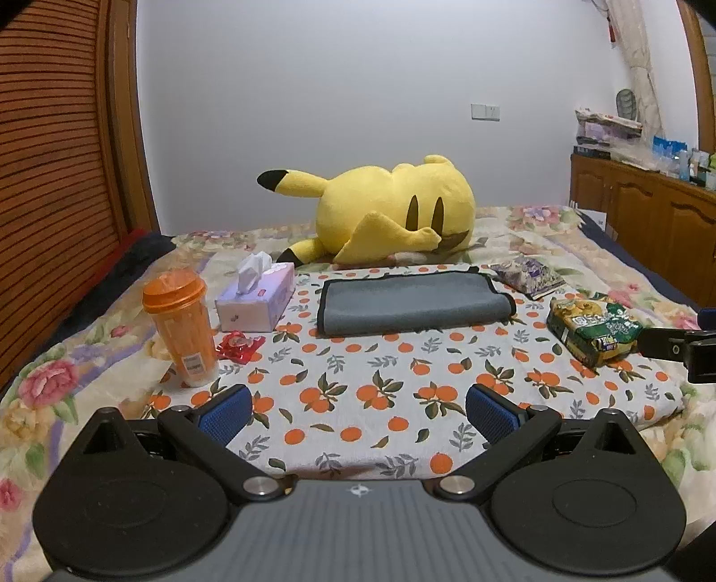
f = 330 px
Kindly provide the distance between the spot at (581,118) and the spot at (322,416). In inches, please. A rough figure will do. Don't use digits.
Eighty-six inches.
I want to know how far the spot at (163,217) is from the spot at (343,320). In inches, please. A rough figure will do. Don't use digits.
Seventy-four inches.
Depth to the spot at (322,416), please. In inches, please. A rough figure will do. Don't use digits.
Thirteen inches.
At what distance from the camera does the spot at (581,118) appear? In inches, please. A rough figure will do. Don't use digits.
Fifty-seven inches.
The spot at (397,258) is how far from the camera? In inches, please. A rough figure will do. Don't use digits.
Thirty-one inches.
